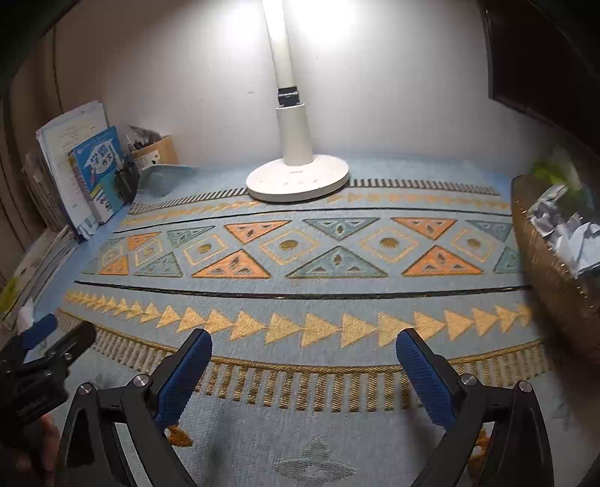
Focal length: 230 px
Check whether the spot at pixel <486, 338> lies at a greater depth than the spot at pixel <237, 102>.
a: No b: Yes
-> a
Can you tell me which is farther away, the spot at pixel <342, 303> or the spot at pixel <246, 396>?
a: the spot at pixel <246, 396> b: the spot at pixel <342, 303>
-> b
Give me the range from the camera to the spot at pixel <363, 341>.
a: 8.0 cm b: 14.7 cm
-> b
What's the range from the camera to the spot at pixel <242, 336>?
a: 16.2 cm b: 10.8 cm c: 7.1 cm
-> a
How far into the scene is the spot at pixel <242, 389>, counting from the camera?
a: 19.1 cm b: 13.2 cm
-> b
If you stretched a string from the spot at pixel <242, 389> straight to the spot at pixel <242, 336>, how long would it be?
a: 2.0 cm b: 4.2 cm
-> b
